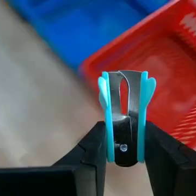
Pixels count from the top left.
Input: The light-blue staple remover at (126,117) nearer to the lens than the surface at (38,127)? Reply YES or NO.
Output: YES
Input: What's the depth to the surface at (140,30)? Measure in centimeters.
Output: 17 cm
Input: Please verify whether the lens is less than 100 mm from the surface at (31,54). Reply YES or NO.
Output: NO
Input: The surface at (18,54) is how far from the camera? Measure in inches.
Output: 9 in
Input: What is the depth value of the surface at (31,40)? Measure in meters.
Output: 0.23 m
